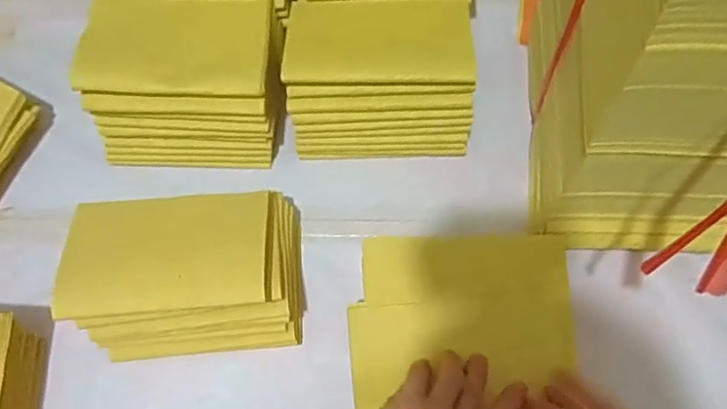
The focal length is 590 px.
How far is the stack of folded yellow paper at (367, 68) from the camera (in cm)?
52.3
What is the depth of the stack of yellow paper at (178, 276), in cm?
49.4
